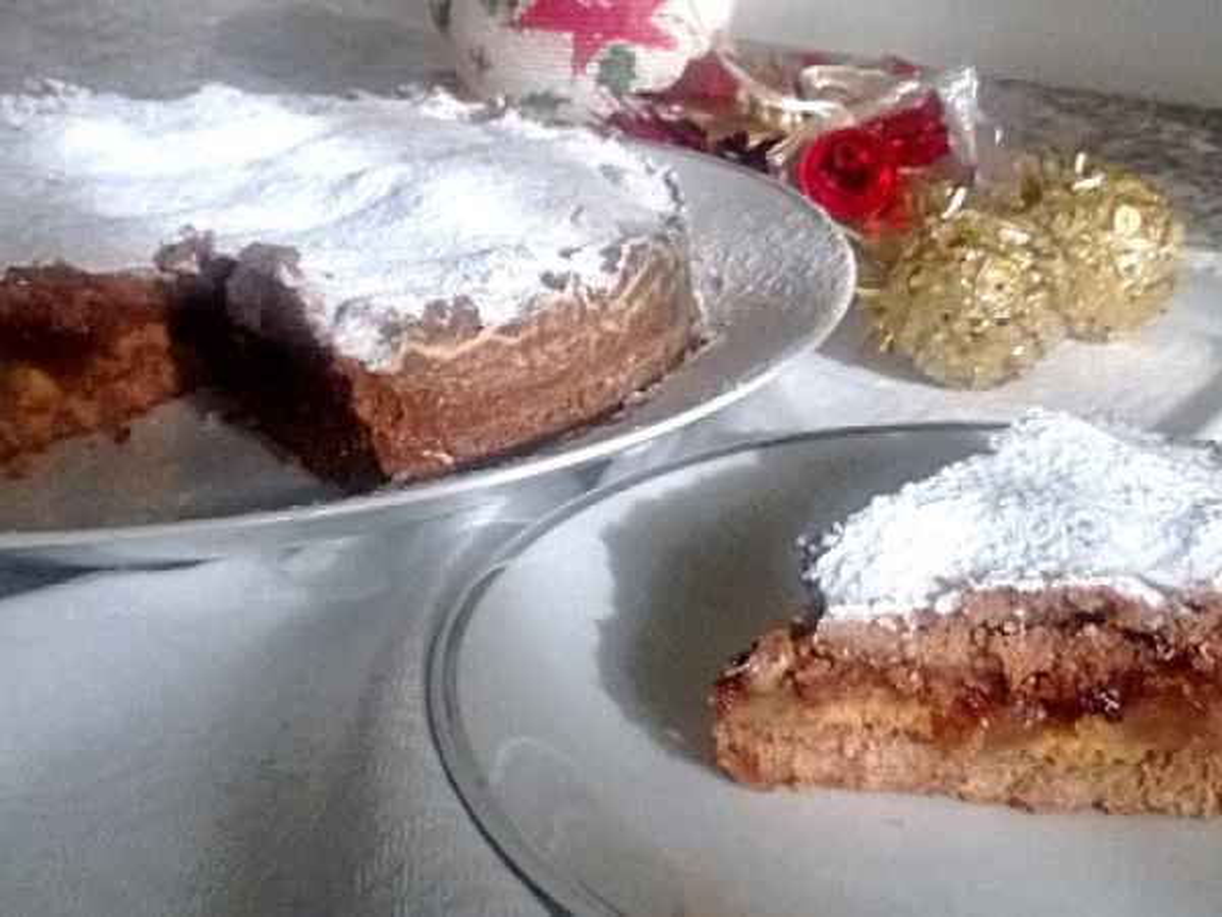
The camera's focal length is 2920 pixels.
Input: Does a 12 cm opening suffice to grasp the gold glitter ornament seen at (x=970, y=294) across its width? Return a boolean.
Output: True
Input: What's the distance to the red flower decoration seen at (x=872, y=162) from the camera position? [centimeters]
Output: Around 103.1 cm.
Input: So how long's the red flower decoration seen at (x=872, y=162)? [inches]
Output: Around 2.2 in.
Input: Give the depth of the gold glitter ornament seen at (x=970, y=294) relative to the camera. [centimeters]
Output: Around 90.6 cm.
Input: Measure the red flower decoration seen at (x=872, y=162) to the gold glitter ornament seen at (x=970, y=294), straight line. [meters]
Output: Around 0.137 m.
